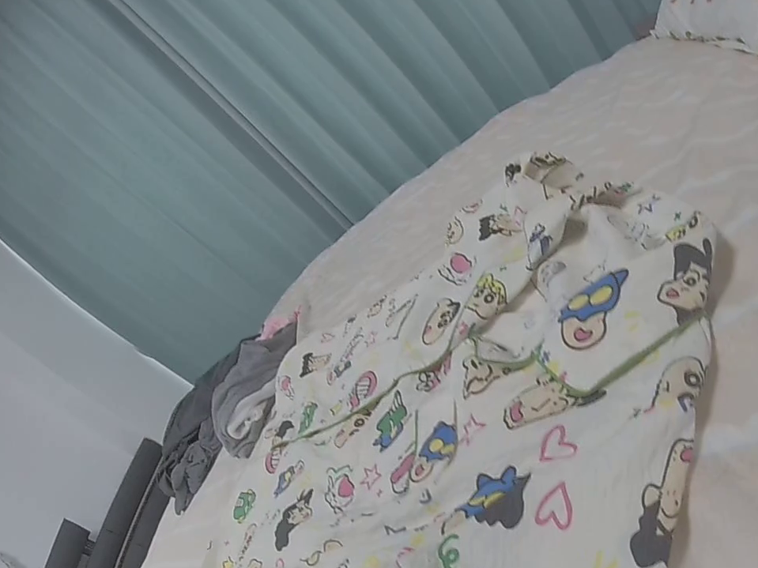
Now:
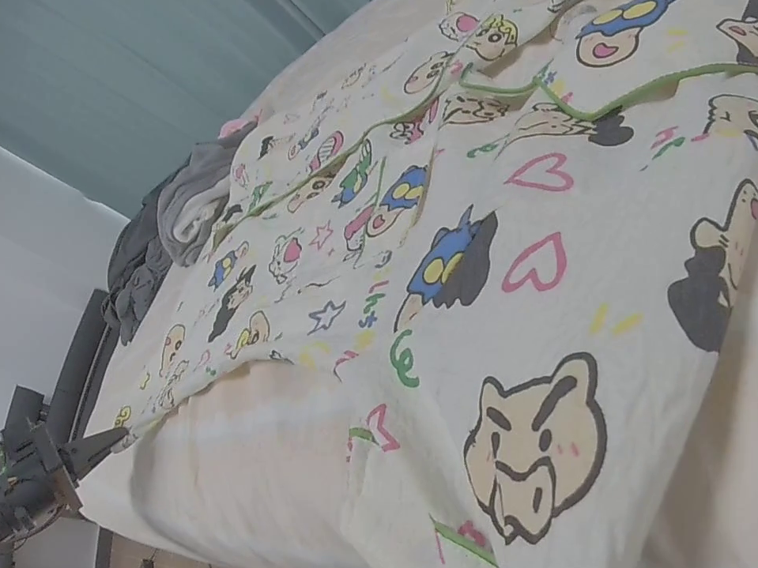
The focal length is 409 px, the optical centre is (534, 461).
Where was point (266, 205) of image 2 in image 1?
[315, 430]
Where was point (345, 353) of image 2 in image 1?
out of view
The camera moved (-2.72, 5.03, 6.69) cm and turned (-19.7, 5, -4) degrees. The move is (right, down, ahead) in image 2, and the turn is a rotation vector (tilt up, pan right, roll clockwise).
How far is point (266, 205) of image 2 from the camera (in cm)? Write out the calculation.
In image 1: (315, 430)
Lens distortion: too large to triangulate
Estimated depth ≈ 30.1 cm
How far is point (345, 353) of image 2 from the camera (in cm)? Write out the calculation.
In image 1: out of view, so can't triangulate
Estimated depth ≈ 15.8 cm
